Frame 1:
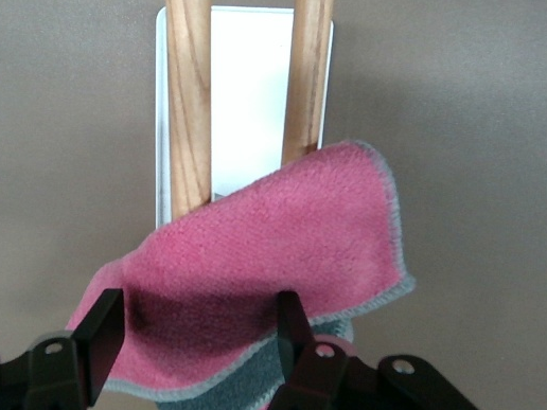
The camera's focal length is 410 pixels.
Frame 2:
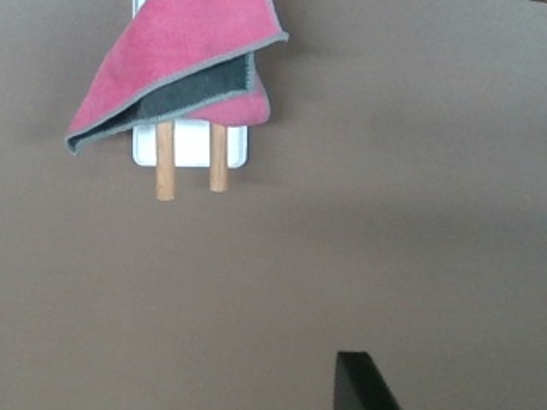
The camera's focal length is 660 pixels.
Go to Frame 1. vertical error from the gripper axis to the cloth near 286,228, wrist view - Up 4.2 cm.
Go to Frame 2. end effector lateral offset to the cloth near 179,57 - Right 0.6 cm.
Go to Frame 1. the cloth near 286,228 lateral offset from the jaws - Right 3.2 cm.
